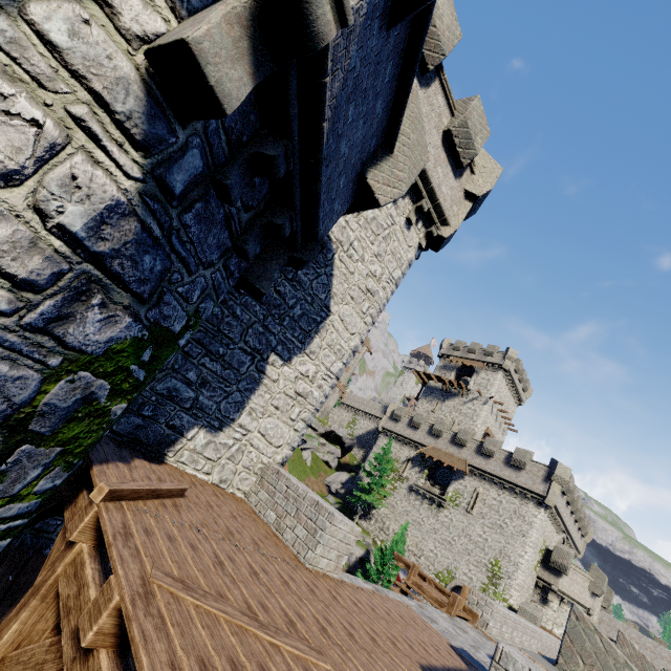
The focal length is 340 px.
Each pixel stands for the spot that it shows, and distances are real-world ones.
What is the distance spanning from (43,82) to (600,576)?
44124mm

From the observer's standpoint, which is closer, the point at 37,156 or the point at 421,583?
the point at 37,156

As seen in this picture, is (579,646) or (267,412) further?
(267,412)

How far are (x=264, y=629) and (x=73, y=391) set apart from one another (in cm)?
292

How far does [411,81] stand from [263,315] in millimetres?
5092

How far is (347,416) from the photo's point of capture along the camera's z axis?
222 feet

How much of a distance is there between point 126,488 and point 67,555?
734mm

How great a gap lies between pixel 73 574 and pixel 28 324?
2.53 metres

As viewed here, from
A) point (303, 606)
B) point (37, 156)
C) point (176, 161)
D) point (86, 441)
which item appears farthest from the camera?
point (303, 606)

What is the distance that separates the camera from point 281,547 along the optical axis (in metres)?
6.19

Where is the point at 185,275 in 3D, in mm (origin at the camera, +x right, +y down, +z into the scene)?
(-1690, -677, 3770)

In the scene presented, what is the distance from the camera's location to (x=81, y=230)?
2418 millimetres

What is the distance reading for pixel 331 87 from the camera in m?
3.40

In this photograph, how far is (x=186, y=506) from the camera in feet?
16.6

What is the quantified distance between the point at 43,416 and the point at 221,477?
16.6ft

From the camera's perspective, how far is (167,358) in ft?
14.4

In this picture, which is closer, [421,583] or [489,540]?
[421,583]

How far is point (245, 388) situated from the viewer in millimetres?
7629

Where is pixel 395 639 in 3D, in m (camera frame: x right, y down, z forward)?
(0.97, 4.90, 5.42)

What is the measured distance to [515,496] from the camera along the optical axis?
31.9 metres

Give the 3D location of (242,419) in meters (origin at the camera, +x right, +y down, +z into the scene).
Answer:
(-2.12, 1.93, 7.67)

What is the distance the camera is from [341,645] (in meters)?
3.98

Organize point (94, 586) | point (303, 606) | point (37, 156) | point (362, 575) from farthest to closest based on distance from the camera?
point (362, 575)
point (303, 606)
point (94, 586)
point (37, 156)
